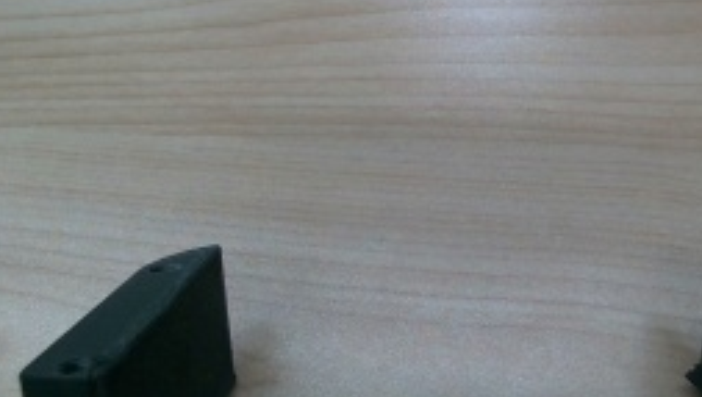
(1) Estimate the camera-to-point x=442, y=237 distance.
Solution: 11.5 cm
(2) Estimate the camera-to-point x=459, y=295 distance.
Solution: 10.8 cm
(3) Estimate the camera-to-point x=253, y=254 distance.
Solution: 11.7 cm
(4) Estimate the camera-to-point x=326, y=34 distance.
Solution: 14.7 cm
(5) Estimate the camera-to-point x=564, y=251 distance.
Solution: 11.1 cm
